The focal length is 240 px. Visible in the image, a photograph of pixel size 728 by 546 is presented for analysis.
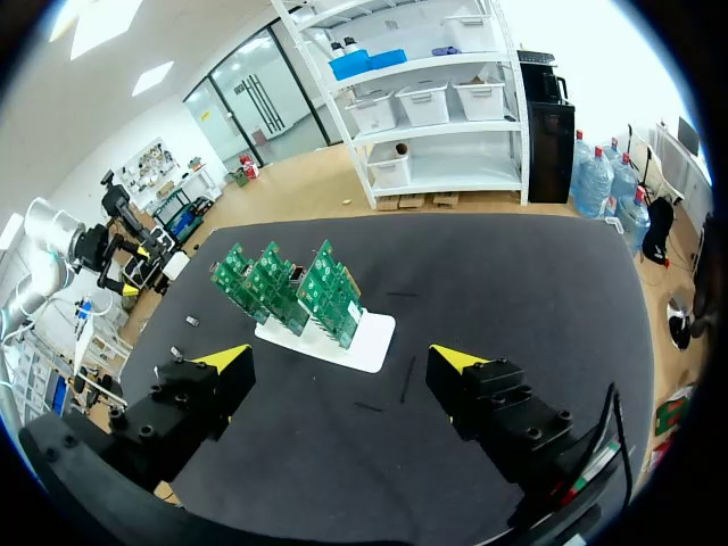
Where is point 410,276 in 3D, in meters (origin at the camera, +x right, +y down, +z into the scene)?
(0.090, 0.018, 0.345)

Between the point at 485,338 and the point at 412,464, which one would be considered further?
the point at 485,338

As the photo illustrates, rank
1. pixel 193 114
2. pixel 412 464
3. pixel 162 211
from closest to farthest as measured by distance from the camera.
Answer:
pixel 412 464, pixel 162 211, pixel 193 114

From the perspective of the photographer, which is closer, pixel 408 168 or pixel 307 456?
pixel 307 456

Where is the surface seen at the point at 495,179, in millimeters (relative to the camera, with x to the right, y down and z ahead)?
(973, -568, 1305)

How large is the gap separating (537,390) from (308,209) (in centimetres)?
219.7

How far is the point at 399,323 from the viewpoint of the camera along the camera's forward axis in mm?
301

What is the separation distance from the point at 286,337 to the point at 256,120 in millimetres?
4180

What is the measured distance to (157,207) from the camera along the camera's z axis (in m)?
2.89

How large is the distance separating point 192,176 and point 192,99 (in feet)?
5.45

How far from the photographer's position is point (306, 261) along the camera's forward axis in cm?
46.3

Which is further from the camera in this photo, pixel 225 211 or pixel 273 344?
pixel 225 211

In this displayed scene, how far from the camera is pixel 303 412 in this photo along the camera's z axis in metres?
0.26

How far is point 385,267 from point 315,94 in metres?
3.44

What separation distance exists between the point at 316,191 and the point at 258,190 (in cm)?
127.1

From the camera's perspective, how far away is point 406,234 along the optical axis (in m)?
0.41

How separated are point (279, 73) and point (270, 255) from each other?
3706 millimetres

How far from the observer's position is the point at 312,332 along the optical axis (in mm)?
338

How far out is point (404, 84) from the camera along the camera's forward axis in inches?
53.57

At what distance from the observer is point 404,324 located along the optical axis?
297 millimetres

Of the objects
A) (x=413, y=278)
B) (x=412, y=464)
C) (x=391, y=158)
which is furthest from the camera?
(x=391, y=158)

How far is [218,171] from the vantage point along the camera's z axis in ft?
13.26

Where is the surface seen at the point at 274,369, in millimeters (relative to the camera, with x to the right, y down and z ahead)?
(-109, 154, 320)
